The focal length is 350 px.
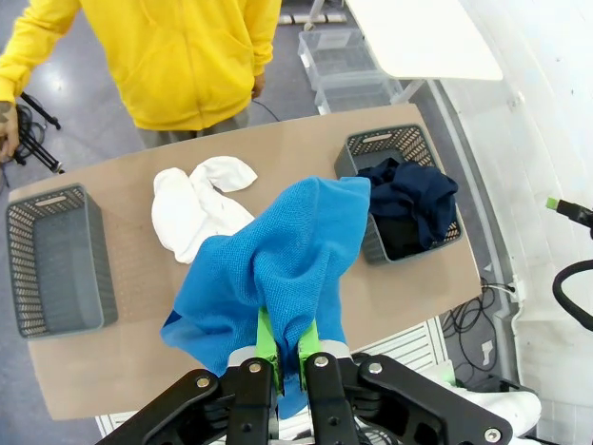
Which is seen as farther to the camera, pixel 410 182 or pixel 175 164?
pixel 175 164

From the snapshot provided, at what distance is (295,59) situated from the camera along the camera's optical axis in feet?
6.510

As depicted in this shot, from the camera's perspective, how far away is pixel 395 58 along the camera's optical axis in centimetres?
100.4

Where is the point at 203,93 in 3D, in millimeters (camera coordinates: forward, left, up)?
(802, 234, 324)

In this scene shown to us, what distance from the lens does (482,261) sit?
189.2 centimetres

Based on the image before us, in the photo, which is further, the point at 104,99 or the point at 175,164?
the point at 104,99

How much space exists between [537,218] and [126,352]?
1.964 m

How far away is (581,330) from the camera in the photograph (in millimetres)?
1241

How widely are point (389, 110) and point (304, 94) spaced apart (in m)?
1.107

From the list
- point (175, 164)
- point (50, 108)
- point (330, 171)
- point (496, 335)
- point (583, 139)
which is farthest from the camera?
point (496, 335)

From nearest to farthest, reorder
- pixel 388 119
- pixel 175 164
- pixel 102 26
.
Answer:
pixel 102 26
pixel 175 164
pixel 388 119

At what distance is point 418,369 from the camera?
929 millimetres

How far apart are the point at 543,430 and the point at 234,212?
2266 millimetres

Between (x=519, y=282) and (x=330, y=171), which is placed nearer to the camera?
(x=330, y=171)

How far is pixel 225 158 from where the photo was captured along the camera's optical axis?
0.763 meters

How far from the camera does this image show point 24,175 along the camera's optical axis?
4.893ft

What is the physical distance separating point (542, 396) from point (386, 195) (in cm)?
188.4

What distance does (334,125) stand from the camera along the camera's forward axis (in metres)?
0.892

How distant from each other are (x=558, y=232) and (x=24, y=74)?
217.9 cm

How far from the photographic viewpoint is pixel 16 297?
544 mm

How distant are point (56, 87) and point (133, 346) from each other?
1834 millimetres

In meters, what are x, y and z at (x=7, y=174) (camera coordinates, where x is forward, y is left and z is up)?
(1.466, 1.669, 0.279)

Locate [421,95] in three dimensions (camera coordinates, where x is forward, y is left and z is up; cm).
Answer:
(209.2, -83.3, 84.8)
